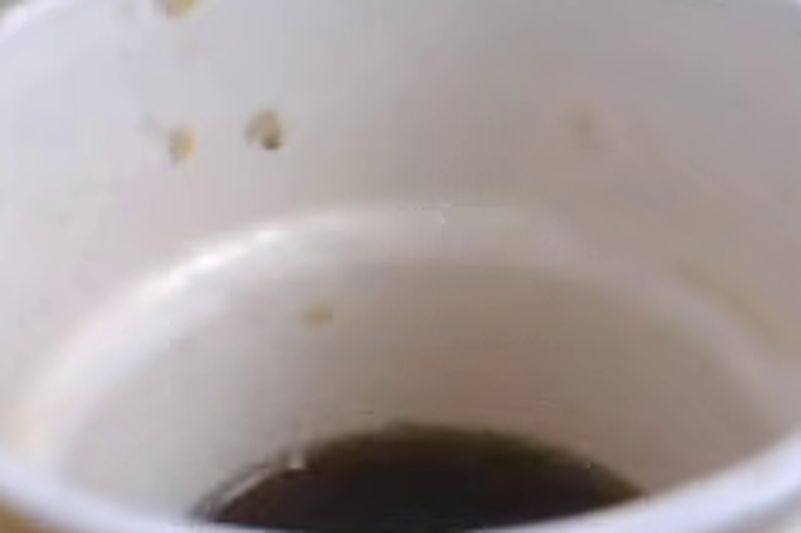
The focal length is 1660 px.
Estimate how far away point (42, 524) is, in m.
0.087
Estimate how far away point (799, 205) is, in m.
0.121
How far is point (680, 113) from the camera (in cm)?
12.9
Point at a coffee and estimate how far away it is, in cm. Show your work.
Location: (408, 476)
Endpoints: (235, 480), (622, 480)
Size in pixels = 622 − 235 = 387 px
Actual size ≈ 3.3 cm
Distance = focal length × actual size / size in pixels = 1660 × 3.3 / 387 = 14.2 cm
